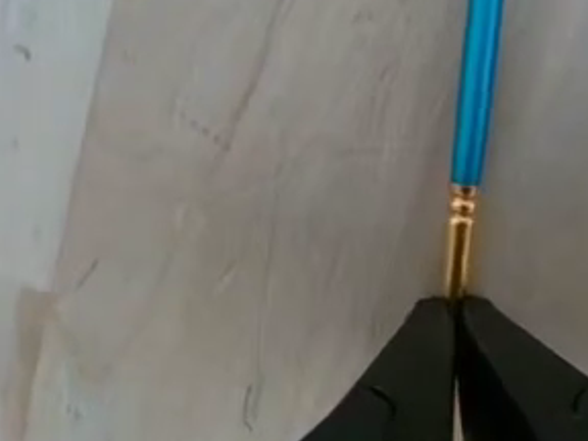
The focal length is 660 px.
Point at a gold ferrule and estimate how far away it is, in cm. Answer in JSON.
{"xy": [464, 194], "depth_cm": 9.6}
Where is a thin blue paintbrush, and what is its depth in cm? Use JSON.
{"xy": [454, 282], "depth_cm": 9.9}
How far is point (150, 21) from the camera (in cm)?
9.5
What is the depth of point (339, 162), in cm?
9.7
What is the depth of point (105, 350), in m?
0.11
